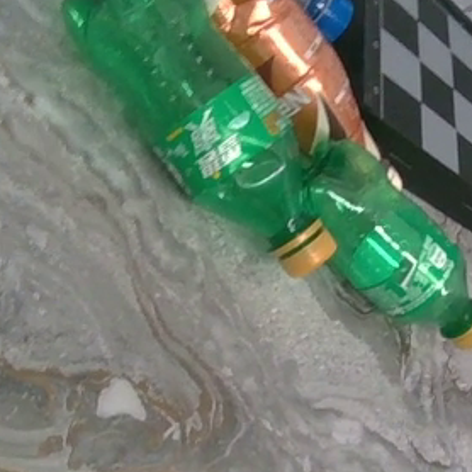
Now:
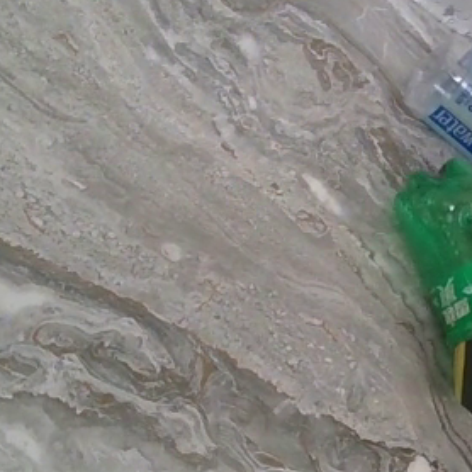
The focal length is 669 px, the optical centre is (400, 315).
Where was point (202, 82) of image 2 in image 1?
out of view
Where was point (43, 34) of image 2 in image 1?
out of view
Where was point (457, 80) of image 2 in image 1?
out of view
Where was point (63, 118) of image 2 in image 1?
out of view
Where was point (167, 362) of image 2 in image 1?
out of view
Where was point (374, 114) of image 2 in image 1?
out of view
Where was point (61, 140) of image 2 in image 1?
out of view
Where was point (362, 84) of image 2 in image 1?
out of view
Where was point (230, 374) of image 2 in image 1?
out of view
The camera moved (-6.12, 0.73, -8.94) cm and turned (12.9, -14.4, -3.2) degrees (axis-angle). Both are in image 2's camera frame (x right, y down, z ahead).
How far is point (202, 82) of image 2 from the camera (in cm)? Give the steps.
Same point in image 1: out of view, so can't triangulate
Depth by eye: about 39.3 cm
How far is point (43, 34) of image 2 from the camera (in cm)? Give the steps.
Same point in image 1: out of view, so can't triangulate
Depth by eye: about 33.8 cm
